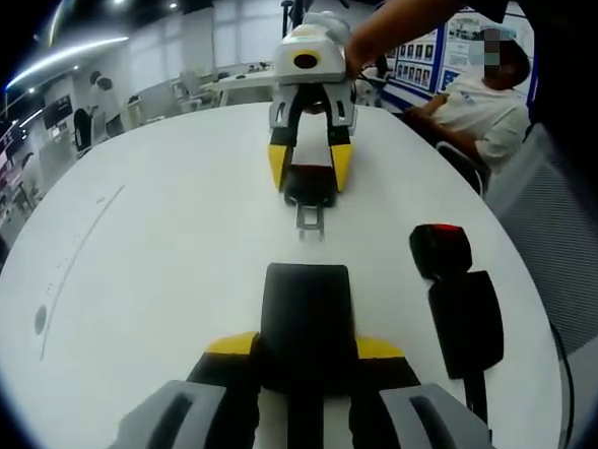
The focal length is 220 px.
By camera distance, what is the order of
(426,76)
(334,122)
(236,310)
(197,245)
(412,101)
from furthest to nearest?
1. (412,101)
2. (426,76)
3. (334,122)
4. (197,245)
5. (236,310)

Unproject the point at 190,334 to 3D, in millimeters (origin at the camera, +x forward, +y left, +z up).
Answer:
(119, 75, -74)

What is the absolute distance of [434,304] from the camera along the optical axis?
0.419 ft

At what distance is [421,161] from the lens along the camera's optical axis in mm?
316

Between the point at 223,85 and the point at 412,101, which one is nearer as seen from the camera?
the point at 223,85

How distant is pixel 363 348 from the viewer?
87 millimetres

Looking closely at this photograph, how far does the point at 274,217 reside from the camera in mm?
204

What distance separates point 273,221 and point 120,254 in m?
0.170

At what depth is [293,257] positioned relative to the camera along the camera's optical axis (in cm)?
17.0

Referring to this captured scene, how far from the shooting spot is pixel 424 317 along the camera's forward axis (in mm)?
128

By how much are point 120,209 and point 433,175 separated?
461 millimetres

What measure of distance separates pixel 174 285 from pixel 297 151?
250 millimetres

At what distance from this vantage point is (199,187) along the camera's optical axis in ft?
0.807

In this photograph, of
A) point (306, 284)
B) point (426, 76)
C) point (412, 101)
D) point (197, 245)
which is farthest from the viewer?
point (412, 101)

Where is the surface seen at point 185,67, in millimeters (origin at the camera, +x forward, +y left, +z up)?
(3022, 2289, 3210)

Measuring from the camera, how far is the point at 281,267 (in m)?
0.118

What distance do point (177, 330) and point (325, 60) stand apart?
0.272m

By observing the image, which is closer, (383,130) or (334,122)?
(334,122)

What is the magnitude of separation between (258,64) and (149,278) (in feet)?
13.641

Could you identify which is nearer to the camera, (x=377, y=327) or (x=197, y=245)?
(x=377, y=327)

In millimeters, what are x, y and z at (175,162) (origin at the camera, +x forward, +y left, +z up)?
(307, 207, 107)

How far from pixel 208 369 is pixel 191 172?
0.274m

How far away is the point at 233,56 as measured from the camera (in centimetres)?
320.4
